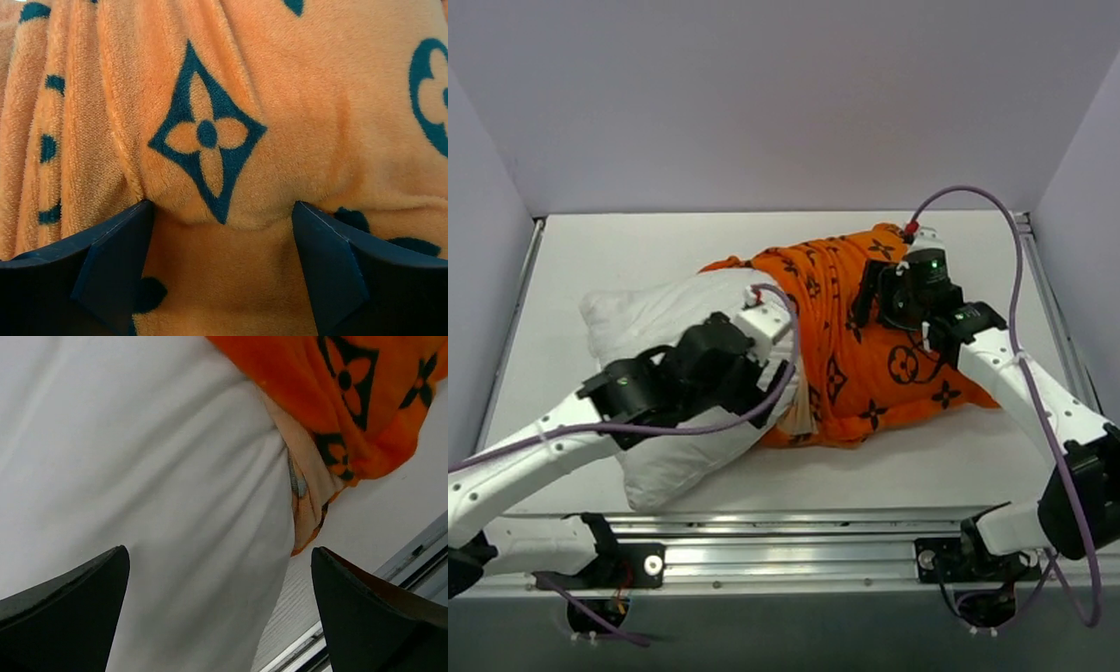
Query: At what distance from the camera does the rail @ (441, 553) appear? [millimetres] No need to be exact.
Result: 368 millimetres
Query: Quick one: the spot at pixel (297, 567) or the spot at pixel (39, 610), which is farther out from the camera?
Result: the spot at pixel (297, 567)
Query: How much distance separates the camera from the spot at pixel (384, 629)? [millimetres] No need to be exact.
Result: 77 millimetres
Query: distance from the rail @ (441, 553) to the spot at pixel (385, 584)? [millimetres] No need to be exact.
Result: 334 millimetres
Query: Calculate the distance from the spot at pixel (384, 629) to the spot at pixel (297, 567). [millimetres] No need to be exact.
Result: 304 millimetres
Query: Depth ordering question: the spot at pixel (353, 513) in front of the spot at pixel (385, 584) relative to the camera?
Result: nope
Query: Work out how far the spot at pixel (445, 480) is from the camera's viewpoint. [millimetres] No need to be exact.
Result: 372 millimetres
